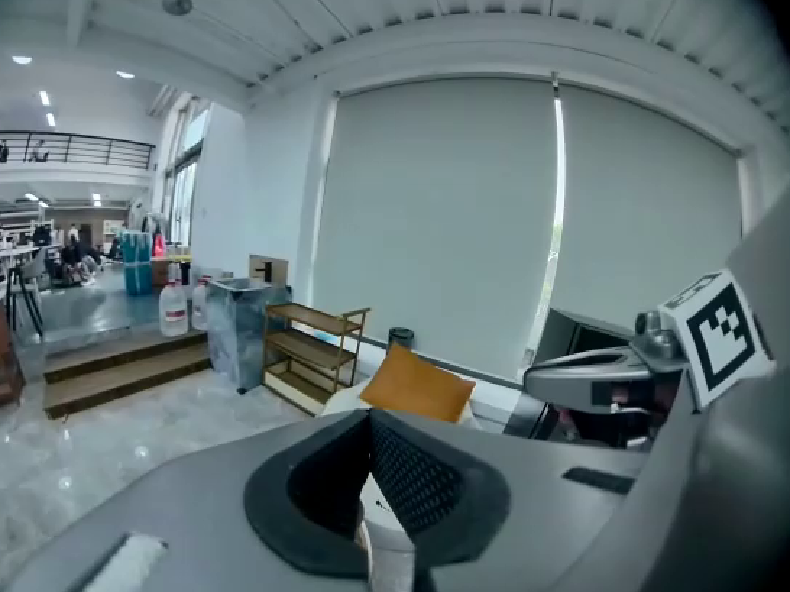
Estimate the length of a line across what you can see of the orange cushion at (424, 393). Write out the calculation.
Real size ≈ 49.8 cm
Edge pixels: (378, 371), (460, 411)
Apparent size = √((460 - 378)² + (411 - 371)²) = 91 px
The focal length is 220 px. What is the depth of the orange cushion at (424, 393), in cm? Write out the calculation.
Depth = focal length × real size / apparent size = 220 × 49.8 / 91 = 120.4 cm
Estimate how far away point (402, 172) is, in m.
1.390
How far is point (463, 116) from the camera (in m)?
1.122
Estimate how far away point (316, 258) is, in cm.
184.7
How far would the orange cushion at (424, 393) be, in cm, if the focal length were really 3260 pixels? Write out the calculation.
Depth = focal length × real size / apparent size = 3260 × 49.8 / 91 = 1784.0 cm
